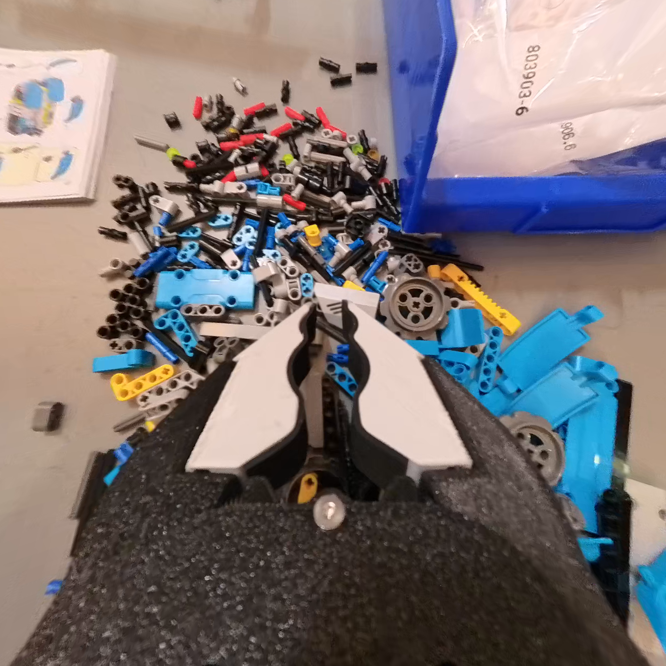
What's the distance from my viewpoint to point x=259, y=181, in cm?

Estimated at 19 centimetres.

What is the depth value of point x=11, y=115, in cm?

Estimated at 19 centimetres.

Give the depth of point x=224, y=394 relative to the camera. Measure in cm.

Roughly 8 centimetres from the viewpoint.

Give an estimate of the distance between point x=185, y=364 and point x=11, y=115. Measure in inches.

Roughly 9 inches in a straight line.

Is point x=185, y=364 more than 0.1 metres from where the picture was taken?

Yes.

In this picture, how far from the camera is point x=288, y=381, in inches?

It's 3 inches away.

